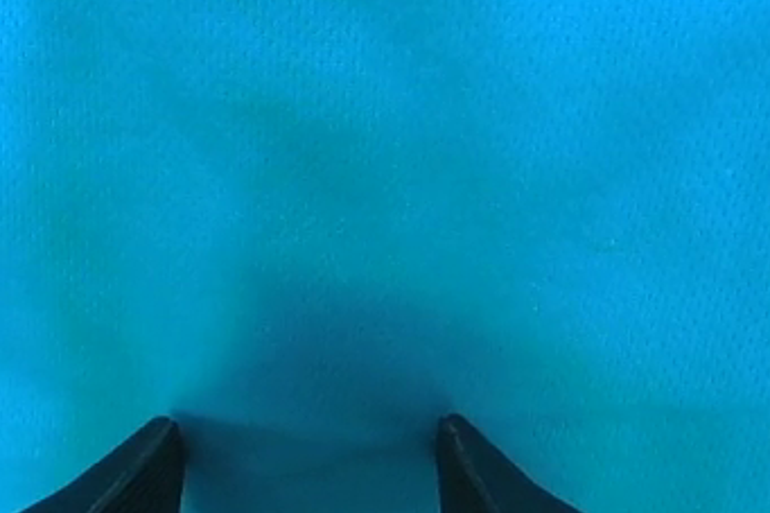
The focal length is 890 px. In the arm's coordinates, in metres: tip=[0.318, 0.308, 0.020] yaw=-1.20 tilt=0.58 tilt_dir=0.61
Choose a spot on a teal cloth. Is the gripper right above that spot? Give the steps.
Teal cloth: at (301, 116)
Where the gripper would land: (308, 432)
Offset right in the image ≈ 0.001 m
Offset up in the image ≈ 0.053 m
Image right, in the arm's axes = (cos(yaw), sin(yaw)) = (cos(-1.20), sin(-1.20)) = (0.362, -0.932)
Image up, in the arm's axes = (-sin(yaw), cos(yaw)) = (0.932, 0.362)
Move = offset right · image right + offset up · image up = 0.001 · (0.362, -0.932) + 0.053 · (0.932, 0.362) = (0.050, 0.018) m
Goal = tip + move = (0.318, 0.308) + (0.050, 0.018) = (0.368, 0.326) m
Length of the move = √(0.050² + 0.018²) = 0.053 m
Lined up (within 0.02 m)? 0.053 ≥ 0.02, so no
